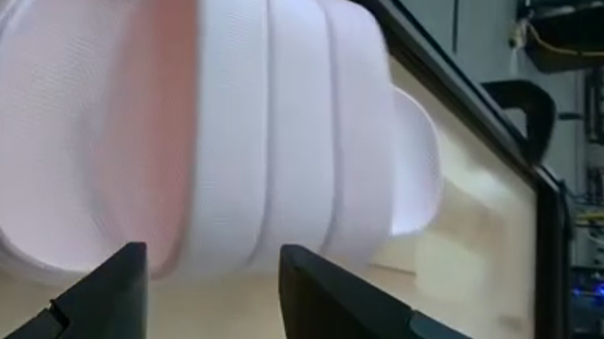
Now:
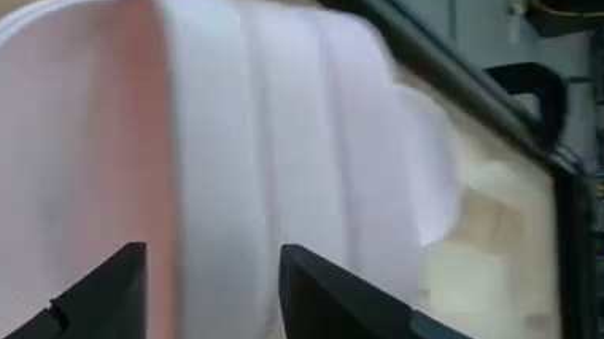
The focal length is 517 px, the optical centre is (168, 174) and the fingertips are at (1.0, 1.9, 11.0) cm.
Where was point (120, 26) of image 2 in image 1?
out of view
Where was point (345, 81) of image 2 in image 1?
[343, 58]
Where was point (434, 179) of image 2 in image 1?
[417, 169]
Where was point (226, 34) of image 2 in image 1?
[249, 0]
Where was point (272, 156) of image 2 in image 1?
[275, 115]
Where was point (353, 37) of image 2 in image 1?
[354, 19]
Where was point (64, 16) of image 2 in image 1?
out of view
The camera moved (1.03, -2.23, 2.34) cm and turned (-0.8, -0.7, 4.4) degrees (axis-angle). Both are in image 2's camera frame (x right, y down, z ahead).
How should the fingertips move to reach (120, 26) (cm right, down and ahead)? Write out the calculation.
Match in image 1: out of view, so can't triangulate
Depth ~ 12.1 cm
Right of the camera = (x - centre x) * depth / focal length = (120 - 168) * 12.1 / 517 = -1.1 cm
Down from the camera = (y - centre y) * depth / focal length = (26 - 174) * 12.1 / 517 = -3.5 cm
Offset = (right, down, depth) - fingertips = (-1.1, -3.5, 12.1) - (1.0, 1.9, 11.0) = (-2.1, -5.4, 1.1) cm
Between the fingers? no
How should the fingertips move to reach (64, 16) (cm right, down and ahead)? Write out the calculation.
Match in image 1: out of view, so can't triangulate
Depth ~ 11.9 cm
Right of the camera = (x - centre x) * depth / focal length = (64 - 168) * 11.9 / 517 = -2.4 cm
Down from the camera = (y - centre y) * depth / focal length = (16 - 174) * 11.9 / 517 = -3.6 cm
Offset = (right, down, depth) - fingertips = (-2.4, -3.6, 11.9) - (1.0, 1.9, 11.0) = (-3.4, -5.5, 0.9) cm
Between the fingers? no
